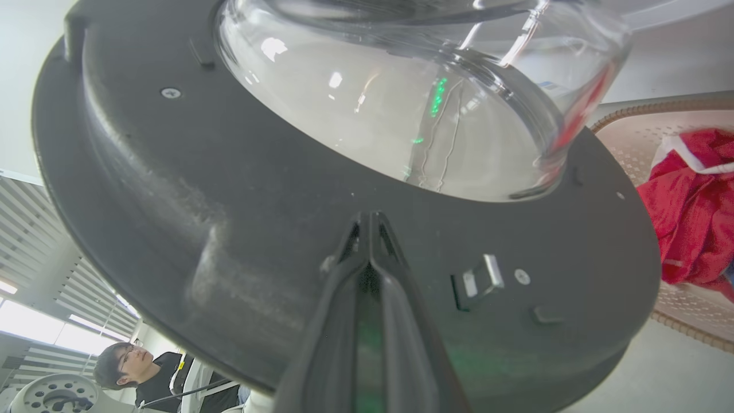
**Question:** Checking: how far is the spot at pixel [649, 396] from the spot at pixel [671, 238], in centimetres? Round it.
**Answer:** 25 cm.

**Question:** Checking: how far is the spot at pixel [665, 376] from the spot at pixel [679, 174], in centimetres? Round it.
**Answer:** 29 cm.

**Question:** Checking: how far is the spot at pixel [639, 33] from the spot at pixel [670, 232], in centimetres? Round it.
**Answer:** 24 cm.

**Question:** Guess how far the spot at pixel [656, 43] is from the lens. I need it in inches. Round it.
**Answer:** 12 in.

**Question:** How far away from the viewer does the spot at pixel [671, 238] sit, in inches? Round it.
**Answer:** 13 in.

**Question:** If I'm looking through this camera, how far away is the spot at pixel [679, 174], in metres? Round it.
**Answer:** 0.33 m.

